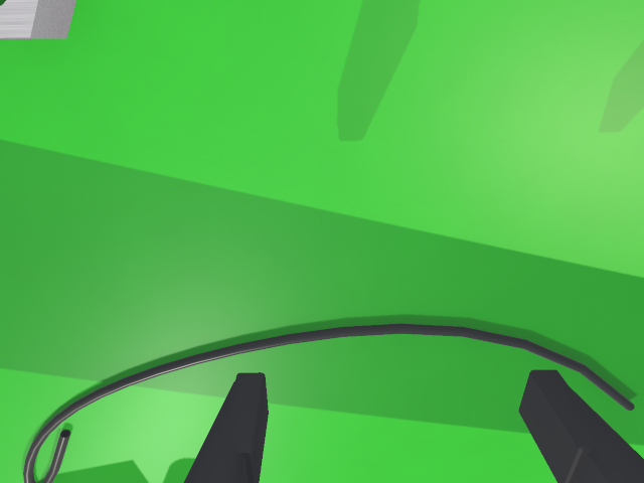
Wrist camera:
In this picture, how far from the camera is pixel <108, 357>, in cm? Format: JSON
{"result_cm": 16.8}
Now determine: pixel <472, 430> or pixel <431, 173>, which is farther from the camera? Format: JSON
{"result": "pixel <472, 430>"}
Work out how far pixel <414, 201> is from the camera's viewpoint. Give it in cm. Format: JSON
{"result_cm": 14.0}
what is distance of pixel <314, 108> to the camera
Give it in cm. Format: JSON
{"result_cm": 12.5}
What's the camera depth reading for pixel <254, 163>, in cm? Format: JSON
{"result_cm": 13.3}
